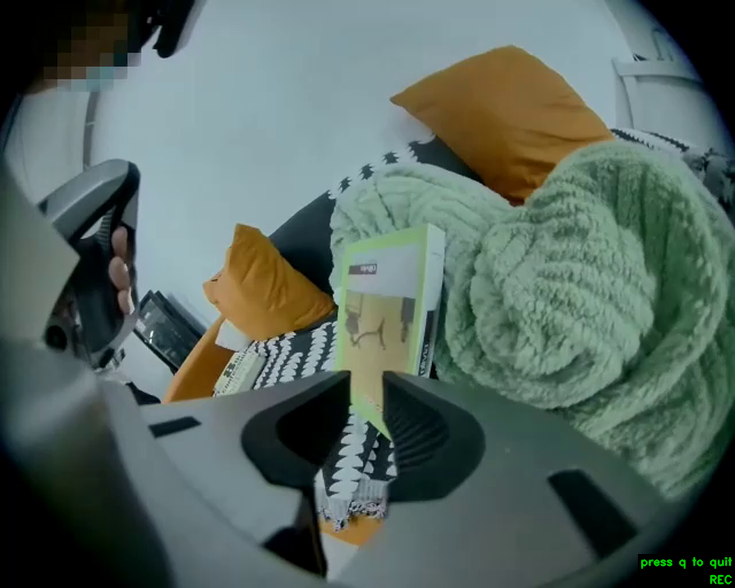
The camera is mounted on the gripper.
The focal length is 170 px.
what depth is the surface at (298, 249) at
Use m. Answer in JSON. {"estimate_m": 0.520}
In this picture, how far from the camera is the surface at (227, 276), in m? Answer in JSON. {"estimate_m": 0.329}
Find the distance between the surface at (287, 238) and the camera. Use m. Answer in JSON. {"estimate_m": 0.530}
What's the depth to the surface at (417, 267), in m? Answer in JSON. {"estimate_m": 0.156}
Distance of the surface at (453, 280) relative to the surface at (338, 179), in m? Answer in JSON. {"estimate_m": 0.460}
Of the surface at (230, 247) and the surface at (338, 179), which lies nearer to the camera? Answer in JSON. {"estimate": "surface at (230, 247)"}
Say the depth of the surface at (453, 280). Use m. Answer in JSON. {"estimate_m": 0.148}
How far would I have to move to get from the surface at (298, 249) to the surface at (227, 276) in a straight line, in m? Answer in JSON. {"estimate_m": 0.233}
